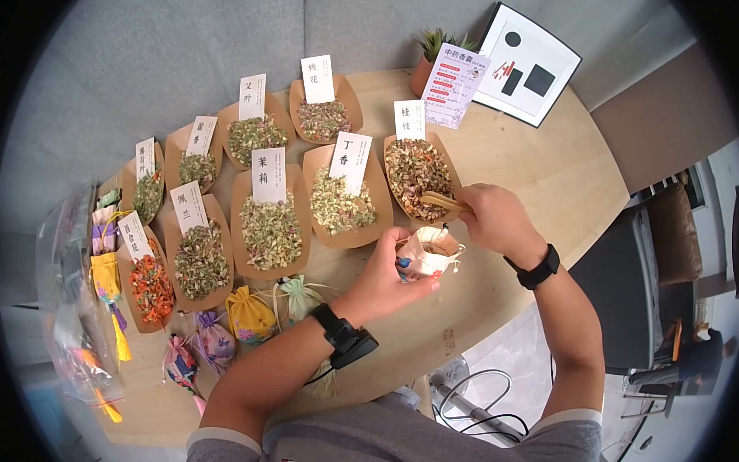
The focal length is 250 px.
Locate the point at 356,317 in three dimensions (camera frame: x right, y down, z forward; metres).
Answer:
(-0.017, 0.106, 0.293)

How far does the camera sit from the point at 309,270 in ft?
1.170

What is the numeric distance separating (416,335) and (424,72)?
1.618ft

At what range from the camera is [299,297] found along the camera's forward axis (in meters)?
0.318

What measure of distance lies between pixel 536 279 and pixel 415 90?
1.427 feet

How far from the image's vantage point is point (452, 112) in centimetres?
43.7

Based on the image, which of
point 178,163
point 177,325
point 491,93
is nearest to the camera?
point 177,325

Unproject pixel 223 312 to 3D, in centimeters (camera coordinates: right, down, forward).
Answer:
(-22.2, 12.0, 31.5)

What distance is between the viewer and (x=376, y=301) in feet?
0.959

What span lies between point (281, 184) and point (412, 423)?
15.58 inches

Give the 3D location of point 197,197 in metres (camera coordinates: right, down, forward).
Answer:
(-0.274, -0.056, 0.323)

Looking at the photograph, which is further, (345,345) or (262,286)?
(262,286)

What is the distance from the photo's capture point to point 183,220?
321 mm

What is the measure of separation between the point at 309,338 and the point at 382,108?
43.1 cm

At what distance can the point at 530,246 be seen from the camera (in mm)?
257

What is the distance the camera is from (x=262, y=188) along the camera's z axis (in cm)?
35.9

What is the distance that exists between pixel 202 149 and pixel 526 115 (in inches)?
29.77

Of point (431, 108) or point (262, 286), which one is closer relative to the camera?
point (262, 286)

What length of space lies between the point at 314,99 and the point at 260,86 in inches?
4.39

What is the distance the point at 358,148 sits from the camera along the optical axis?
0.385 metres

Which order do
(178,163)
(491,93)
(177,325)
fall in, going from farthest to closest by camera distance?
(491,93) > (178,163) > (177,325)

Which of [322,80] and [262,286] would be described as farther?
[322,80]

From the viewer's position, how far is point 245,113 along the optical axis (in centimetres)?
39.3
